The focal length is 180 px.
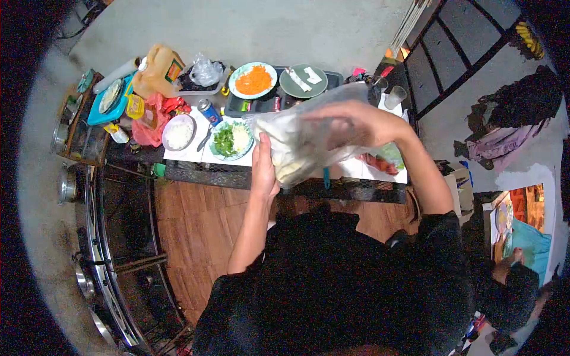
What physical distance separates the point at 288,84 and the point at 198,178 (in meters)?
0.597

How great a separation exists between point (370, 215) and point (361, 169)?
873mm

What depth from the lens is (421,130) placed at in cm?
158.9

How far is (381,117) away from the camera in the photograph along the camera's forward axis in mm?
243

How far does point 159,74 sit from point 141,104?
18.6 centimetres

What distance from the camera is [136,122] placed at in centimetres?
63.9

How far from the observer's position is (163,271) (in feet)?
4.081

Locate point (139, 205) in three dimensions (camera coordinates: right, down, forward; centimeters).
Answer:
(-149.7, 25.0, 124.6)

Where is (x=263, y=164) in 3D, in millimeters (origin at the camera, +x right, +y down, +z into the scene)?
(-61, -28, 331)

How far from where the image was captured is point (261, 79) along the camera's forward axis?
71.7 centimetres

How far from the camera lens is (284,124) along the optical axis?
0.317 metres

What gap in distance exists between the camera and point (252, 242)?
1.233ft

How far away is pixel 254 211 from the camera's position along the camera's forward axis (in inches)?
14.23

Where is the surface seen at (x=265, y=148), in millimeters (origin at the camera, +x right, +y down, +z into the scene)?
(-55, -55, 320)

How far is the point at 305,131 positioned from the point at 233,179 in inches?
21.79

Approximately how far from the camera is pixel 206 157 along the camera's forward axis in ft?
2.532
